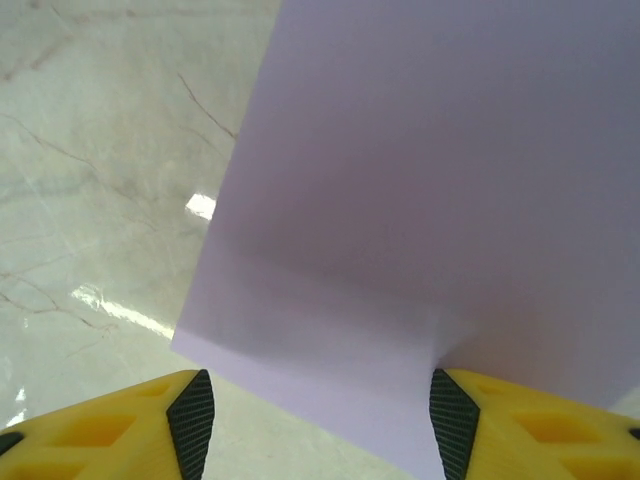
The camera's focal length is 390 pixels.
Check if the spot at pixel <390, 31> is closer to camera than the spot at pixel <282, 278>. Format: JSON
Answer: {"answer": true}
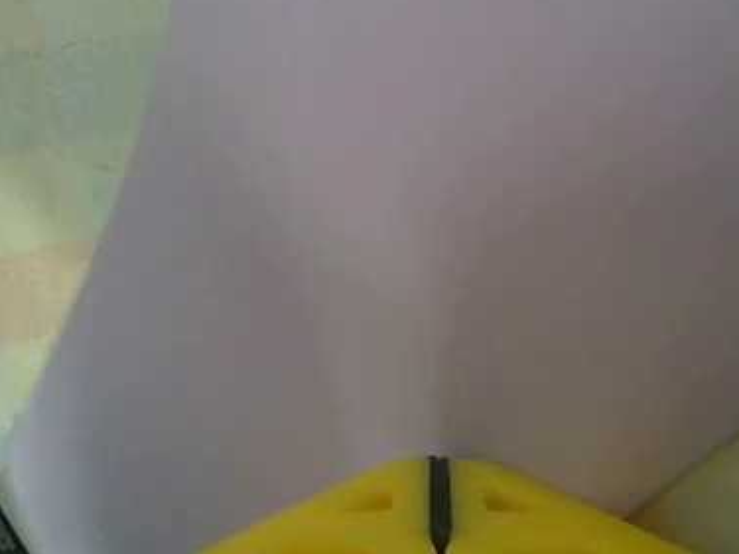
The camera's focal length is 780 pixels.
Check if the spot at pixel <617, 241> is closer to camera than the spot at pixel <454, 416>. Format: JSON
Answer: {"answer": true}
